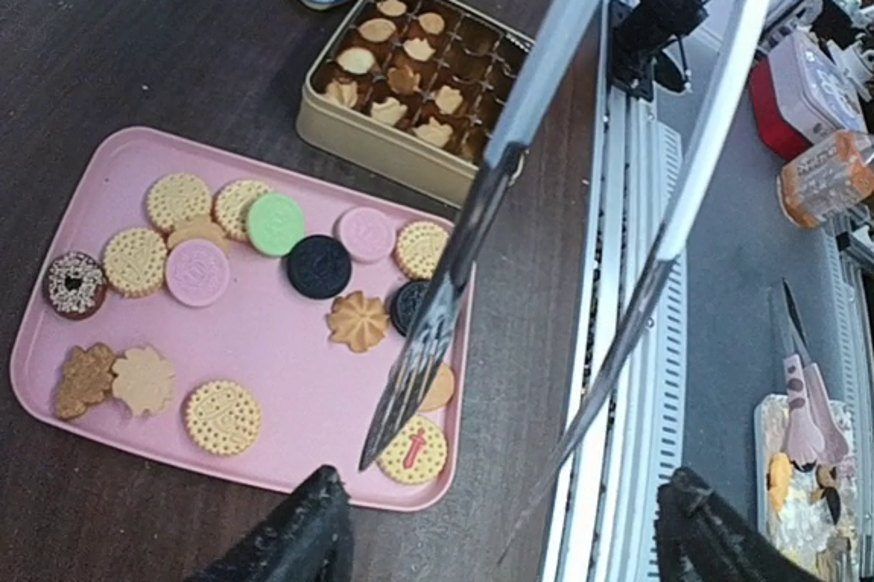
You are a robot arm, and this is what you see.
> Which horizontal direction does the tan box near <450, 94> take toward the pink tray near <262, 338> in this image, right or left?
left
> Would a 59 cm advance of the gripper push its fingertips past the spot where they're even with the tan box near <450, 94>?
yes
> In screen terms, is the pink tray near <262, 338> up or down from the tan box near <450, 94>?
down
